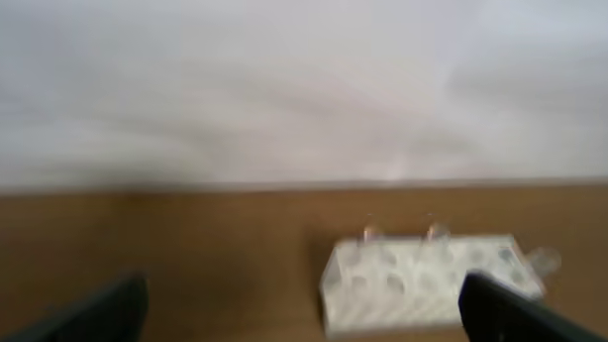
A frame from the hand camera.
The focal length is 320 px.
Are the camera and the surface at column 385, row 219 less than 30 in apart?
Yep.
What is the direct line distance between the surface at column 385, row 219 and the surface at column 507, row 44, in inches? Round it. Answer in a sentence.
As the crow flies, the surface at column 385, row 219 to the surface at column 507, row 44 is 10 in.
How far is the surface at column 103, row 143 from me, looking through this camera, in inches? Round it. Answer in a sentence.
Relative to the camera, the surface at column 103, row 143 sits at a depth of 13 in.
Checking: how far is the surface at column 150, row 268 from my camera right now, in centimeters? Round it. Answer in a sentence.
From the lens, the surface at column 150, row 268 is about 35 cm away.
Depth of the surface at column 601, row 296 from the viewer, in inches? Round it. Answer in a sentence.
The depth of the surface at column 601, row 296 is 16 in.
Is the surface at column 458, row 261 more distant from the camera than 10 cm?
Yep.
